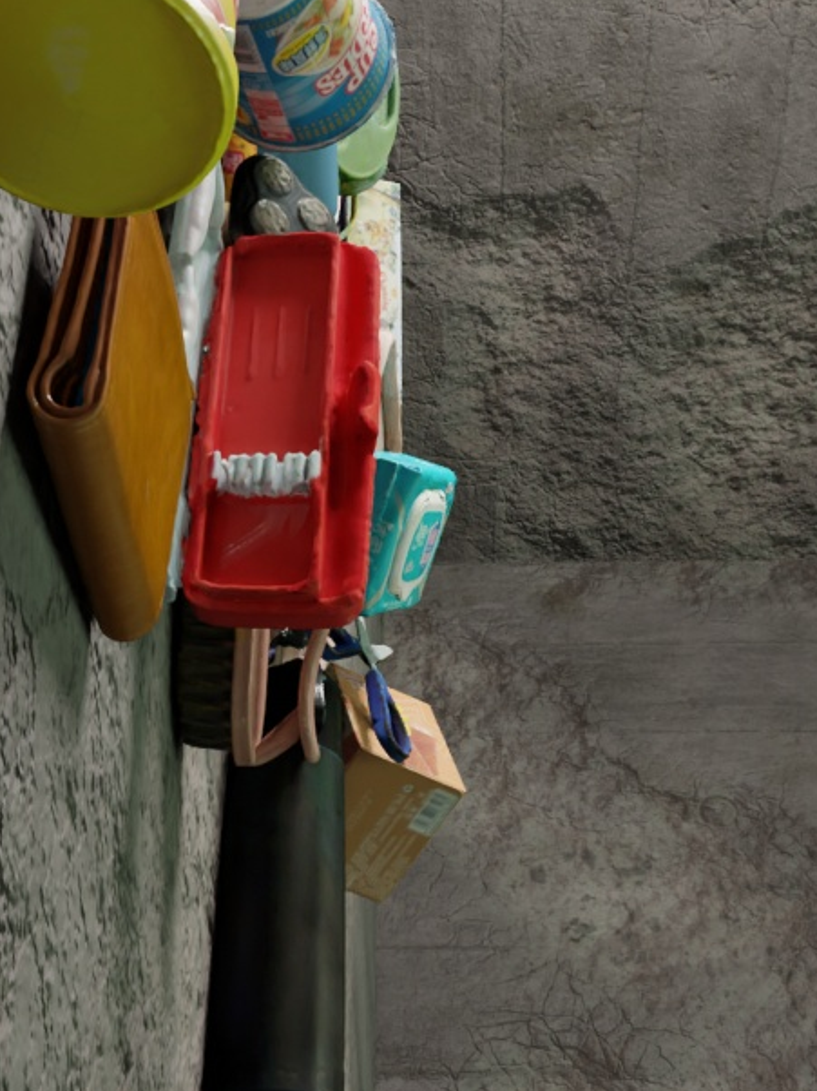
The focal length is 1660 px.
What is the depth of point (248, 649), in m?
0.719
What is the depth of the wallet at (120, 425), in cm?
53.3
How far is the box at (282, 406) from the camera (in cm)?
68.7
